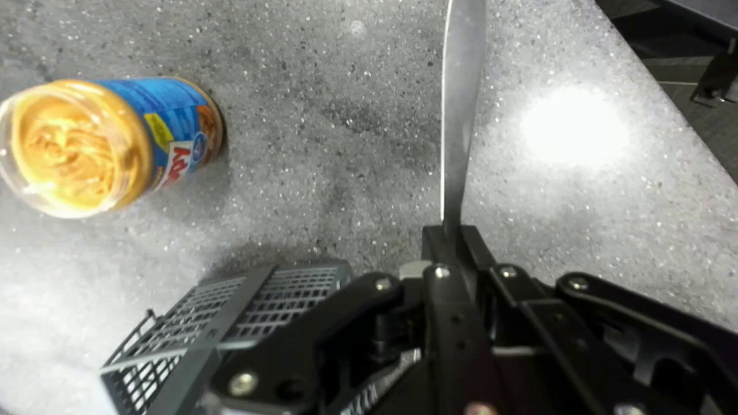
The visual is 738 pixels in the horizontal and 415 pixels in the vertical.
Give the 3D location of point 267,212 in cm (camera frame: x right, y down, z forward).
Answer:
(-8.8, 0.4, 35.3)

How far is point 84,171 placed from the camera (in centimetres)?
22.6

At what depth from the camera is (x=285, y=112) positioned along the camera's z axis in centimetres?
32.4

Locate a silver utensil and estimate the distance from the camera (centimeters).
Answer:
[463,86], 15.4 centimeters

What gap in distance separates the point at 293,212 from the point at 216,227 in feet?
0.229

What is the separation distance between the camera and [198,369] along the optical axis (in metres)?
0.241

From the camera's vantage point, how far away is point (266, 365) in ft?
0.292

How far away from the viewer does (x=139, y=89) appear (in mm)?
253

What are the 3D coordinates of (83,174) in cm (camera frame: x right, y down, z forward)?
(-15.4, -1.8, 22.6)

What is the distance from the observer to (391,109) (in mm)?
315

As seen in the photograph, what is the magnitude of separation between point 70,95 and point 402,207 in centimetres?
22.4

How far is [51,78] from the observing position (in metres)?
0.335

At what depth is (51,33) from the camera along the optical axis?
12.73 inches

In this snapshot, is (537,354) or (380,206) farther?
(380,206)

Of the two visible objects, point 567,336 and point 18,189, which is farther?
point 18,189

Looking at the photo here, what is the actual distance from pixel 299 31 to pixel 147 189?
151 millimetres

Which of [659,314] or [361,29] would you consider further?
[361,29]

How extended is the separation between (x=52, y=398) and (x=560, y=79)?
0.559 m
